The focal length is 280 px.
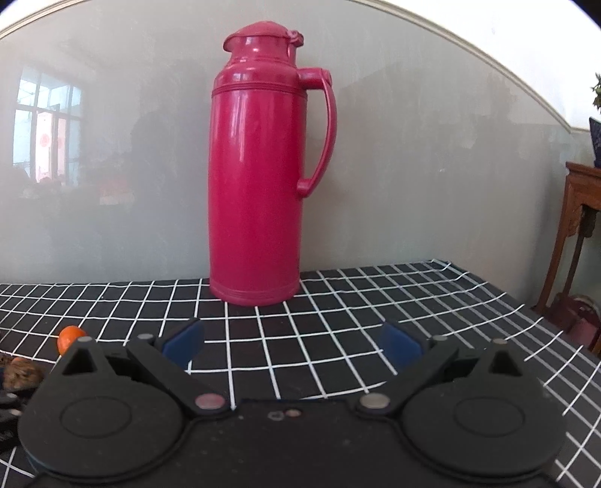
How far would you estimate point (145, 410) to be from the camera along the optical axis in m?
0.048

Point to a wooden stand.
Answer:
(579,240)

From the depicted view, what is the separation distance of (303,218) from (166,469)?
463 millimetres

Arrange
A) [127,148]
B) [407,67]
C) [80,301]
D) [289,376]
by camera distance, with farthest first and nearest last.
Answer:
[407,67], [127,148], [80,301], [289,376]

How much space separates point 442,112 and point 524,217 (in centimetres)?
49.8

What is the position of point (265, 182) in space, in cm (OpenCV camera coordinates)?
(-3.5, -8.9, 33.3)

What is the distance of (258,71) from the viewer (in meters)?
0.286

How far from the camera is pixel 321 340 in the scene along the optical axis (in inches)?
12.01

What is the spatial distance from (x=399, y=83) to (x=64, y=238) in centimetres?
69.7

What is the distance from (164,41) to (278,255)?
1.336 ft

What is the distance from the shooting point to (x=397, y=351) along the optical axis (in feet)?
0.349

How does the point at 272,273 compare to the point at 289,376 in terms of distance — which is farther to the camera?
the point at 272,273

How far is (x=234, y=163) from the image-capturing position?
1.076 ft

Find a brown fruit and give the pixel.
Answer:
(22, 371)

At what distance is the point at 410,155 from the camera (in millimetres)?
500

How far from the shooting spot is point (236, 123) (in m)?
0.312

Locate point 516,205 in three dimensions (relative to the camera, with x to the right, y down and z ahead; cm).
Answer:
(67.9, -15.3, 64.2)

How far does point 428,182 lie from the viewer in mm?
529

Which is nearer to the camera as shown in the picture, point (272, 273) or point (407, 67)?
point (272, 273)
